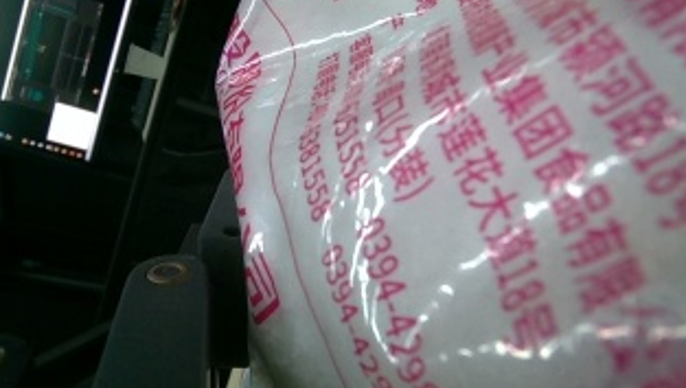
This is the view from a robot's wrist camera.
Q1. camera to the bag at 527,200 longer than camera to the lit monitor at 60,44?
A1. No

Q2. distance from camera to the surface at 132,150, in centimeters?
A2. 165.3 centimeters

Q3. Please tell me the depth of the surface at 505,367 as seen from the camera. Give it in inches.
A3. 2.1 inches

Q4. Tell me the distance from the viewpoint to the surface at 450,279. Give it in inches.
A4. 2.3 inches

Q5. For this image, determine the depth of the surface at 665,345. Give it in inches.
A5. 1.8 inches

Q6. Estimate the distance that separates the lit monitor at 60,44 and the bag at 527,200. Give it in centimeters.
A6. 180.3 centimeters

